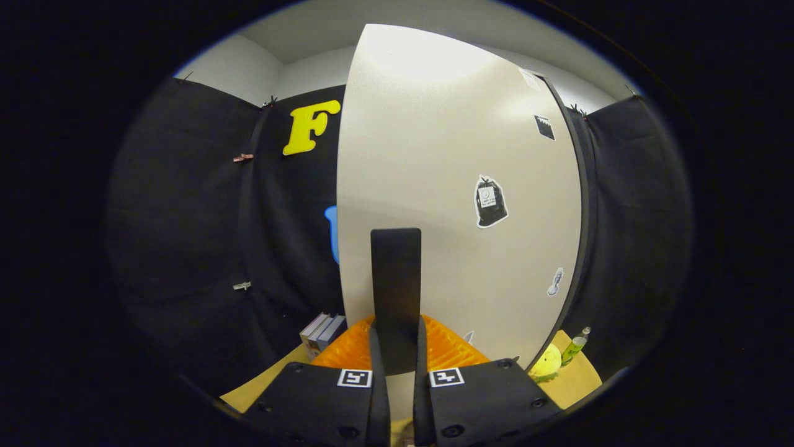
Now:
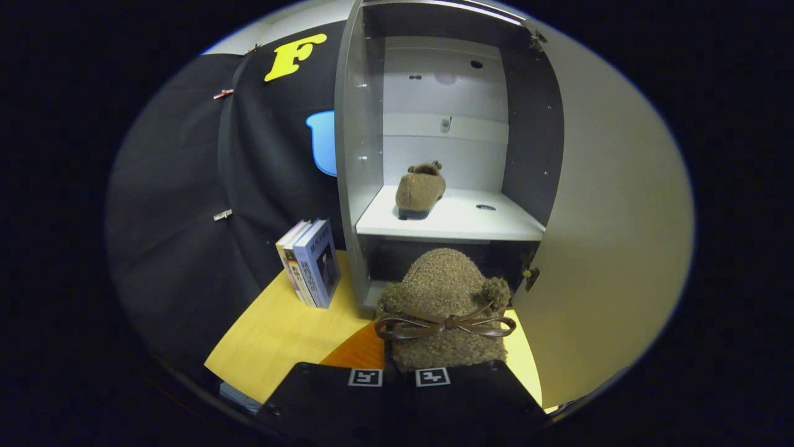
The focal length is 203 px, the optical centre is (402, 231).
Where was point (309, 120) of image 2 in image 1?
[327, 212]
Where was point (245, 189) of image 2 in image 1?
[265, 267]
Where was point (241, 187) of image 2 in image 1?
[261, 264]
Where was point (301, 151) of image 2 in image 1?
[319, 245]
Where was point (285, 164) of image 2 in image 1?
[304, 252]
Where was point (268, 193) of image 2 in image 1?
[288, 275]
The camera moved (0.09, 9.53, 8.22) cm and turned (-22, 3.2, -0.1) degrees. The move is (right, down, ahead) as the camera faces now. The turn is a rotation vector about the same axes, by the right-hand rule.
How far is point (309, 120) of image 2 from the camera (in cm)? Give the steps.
In image 1: (327, 212)
Lens distortion: too large to triangulate
Estimated depth ≈ 54.3 cm
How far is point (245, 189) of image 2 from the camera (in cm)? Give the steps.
In image 1: (265, 267)
Lens distortion: too large to triangulate
Estimated depth ≈ 62.2 cm
